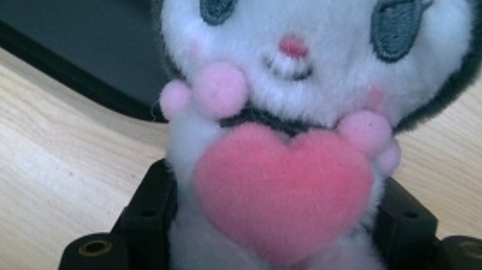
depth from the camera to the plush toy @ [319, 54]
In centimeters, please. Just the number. 7.1
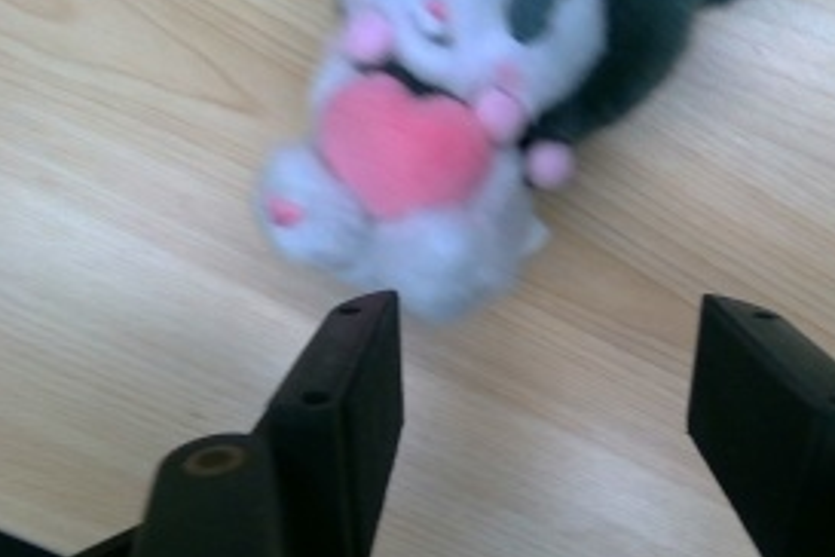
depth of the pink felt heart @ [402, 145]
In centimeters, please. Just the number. 11.7
